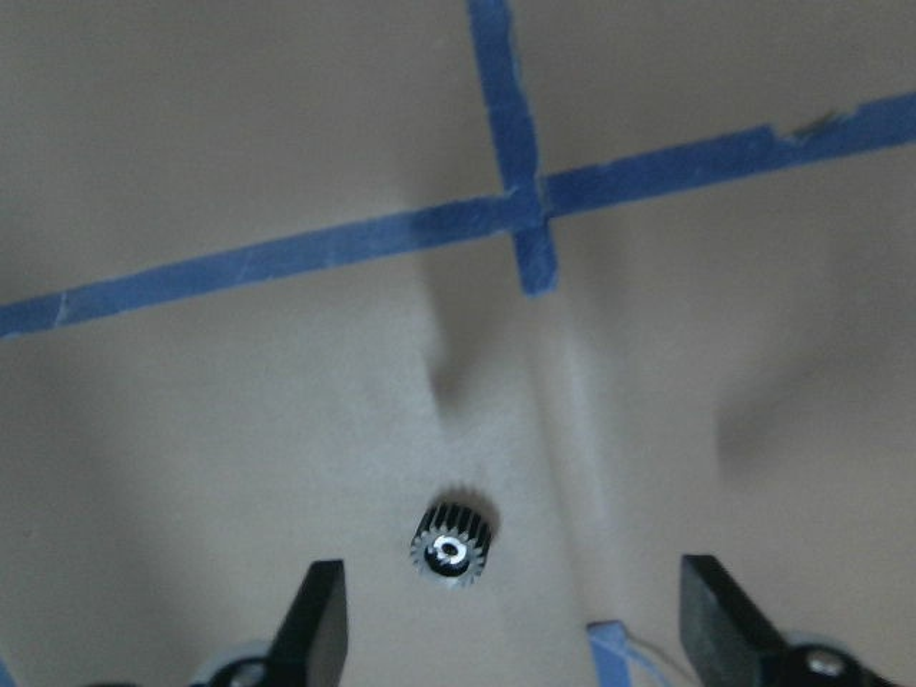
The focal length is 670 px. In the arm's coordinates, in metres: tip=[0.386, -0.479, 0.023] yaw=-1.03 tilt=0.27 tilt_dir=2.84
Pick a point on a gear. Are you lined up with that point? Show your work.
Gear: pixel (454, 541)
Going straight down, the gripper lands at: (524, 515)
Error right in the image ≈ -0.019 m
Error up in the image ≈ -0.006 m
Image right, in the arm's axes = (cos(yaw), sin(yaw)) = (cos(-1.03), sin(-1.03)) = (0.515, -0.857)
Image up, in the arm's axes = (-sin(yaw), cos(yaw)) = (0.857, 0.515)
Move = error right × image right + error up × image up = -0.019 × (0.515, -0.857) + (-0.006) × (0.857, 0.515) = (-0.015, 0.013) m
New position = tip + move = (0.386, -0.479) + (-0.015, 0.013) = (0.371, -0.466) m
Length of the move = √((-0.015)² + 0.013²) = 0.01985 m
Lined up (within 0.02 m)? 0.01985 < 0.02, so yes
